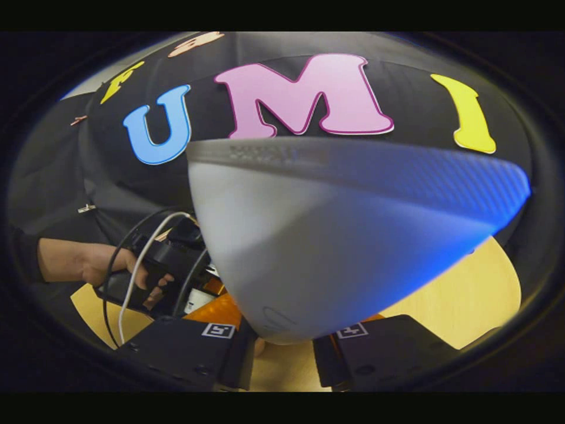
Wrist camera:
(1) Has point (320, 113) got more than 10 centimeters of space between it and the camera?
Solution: Yep.
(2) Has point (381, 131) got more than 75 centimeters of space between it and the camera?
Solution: Nope.
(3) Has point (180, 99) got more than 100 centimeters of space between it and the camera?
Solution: Nope.
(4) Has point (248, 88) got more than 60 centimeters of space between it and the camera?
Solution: Nope.
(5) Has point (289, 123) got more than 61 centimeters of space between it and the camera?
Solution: Nope.
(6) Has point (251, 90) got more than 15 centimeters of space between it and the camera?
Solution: Yep.
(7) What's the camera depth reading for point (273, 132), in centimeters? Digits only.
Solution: 38.1
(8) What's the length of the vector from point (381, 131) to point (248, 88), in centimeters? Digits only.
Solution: 31.2
